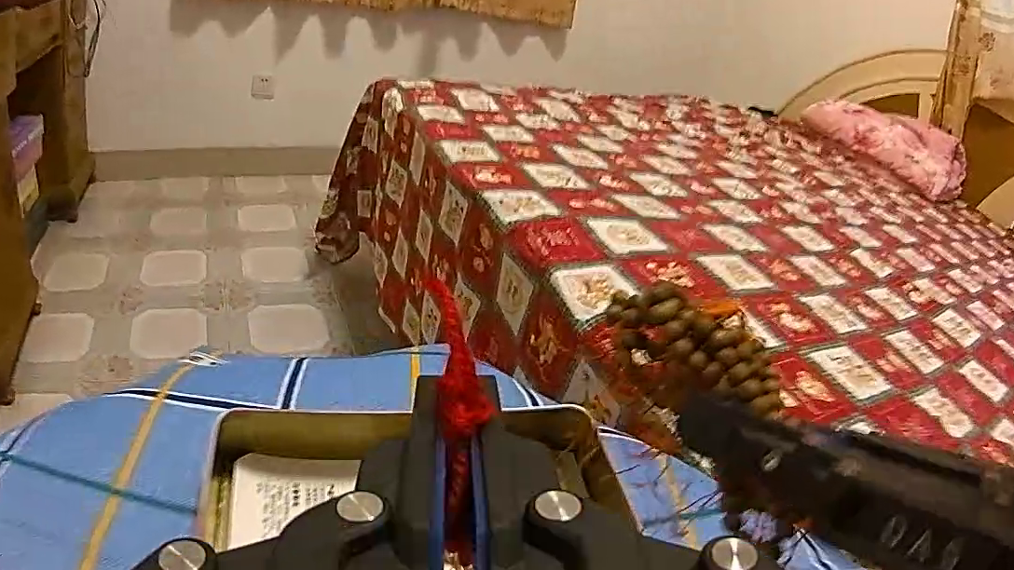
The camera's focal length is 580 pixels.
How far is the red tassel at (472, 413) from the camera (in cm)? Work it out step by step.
Actual size: about 1.1 cm
Edges: (437, 416), (494, 412)
Size in pixels = sqrt((494 - 437)^2 + (416 - 412)^2) = 57 px
Depth = focal length * actual size / size in pixels = 580 * 1.1 / 57 = 11.2 cm
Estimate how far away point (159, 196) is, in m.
1.823
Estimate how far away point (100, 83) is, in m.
1.719
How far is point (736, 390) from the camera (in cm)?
15.8
